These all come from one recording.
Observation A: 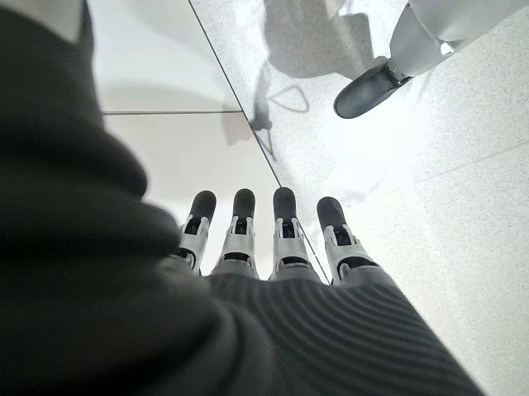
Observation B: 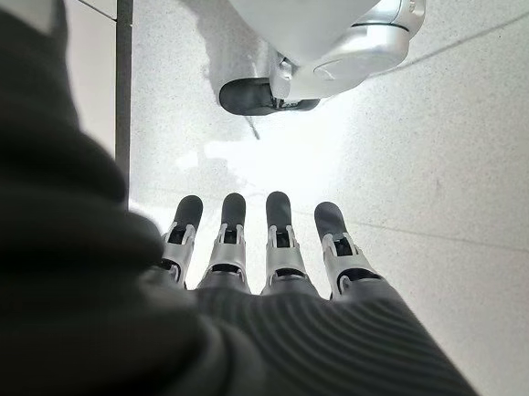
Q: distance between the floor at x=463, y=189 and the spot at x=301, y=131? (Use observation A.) approx. 34.2 centimeters
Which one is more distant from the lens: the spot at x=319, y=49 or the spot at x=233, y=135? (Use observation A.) the spot at x=319, y=49
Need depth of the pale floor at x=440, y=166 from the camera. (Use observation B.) approx. 55.0 centimeters
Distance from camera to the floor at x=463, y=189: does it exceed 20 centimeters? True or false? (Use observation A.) true
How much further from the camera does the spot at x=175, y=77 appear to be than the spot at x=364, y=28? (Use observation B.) approx. 30.0 centimeters
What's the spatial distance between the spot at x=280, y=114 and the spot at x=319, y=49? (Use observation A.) approx. 13.7 centimeters
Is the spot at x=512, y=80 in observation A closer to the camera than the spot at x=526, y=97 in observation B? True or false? true
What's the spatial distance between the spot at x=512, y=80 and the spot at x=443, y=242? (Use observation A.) approx. 32.5 centimeters
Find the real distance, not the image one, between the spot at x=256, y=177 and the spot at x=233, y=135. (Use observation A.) approx. 8.0 centimeters
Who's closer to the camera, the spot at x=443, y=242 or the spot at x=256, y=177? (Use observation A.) the spot at x=256, y=177
